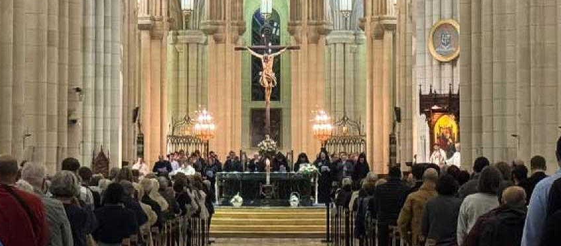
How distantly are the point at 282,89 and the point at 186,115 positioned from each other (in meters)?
5.35

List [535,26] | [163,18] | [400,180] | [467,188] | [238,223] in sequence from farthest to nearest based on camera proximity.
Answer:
[163,18]
[238,223]
[535,26]
[400,180]
[467,188]

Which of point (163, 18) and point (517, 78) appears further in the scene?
point (163, 18)

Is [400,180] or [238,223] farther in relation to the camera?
[238,223]

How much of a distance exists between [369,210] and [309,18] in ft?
122

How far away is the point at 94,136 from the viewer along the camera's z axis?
123 ft

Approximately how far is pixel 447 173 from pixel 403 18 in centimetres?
3443

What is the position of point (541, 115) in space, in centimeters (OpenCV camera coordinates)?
(516, -14, 2601)

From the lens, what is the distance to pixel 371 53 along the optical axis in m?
54.0

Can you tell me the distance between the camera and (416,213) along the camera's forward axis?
14.3m

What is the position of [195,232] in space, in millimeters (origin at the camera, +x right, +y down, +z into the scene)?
(-1690, 2166, 25984)

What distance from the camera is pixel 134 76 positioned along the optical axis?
4860 cm

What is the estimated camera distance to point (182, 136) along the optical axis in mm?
56652

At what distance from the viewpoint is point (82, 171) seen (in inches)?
664

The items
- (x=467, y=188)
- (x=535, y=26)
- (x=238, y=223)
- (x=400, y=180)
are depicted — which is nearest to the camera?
(x=467, y=188)

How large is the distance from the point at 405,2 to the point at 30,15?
70.2ft

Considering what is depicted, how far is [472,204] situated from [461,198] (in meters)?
2.38

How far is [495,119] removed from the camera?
97.8ft

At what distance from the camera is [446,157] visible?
35186mm

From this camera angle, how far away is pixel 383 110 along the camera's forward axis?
5360 centimetres

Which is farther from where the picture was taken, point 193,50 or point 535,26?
point 193,50

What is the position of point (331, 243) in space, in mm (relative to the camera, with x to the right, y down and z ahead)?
(1166, 2752, 29971)

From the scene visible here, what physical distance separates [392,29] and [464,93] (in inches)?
872
